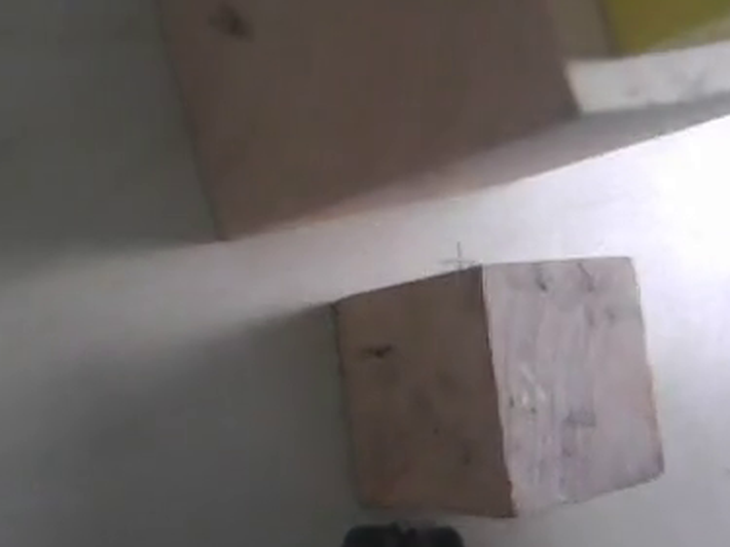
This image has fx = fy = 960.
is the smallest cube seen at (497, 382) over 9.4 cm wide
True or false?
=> false
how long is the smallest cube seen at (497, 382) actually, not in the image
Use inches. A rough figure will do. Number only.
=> 2
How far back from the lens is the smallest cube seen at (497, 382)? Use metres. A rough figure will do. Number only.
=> 0.14
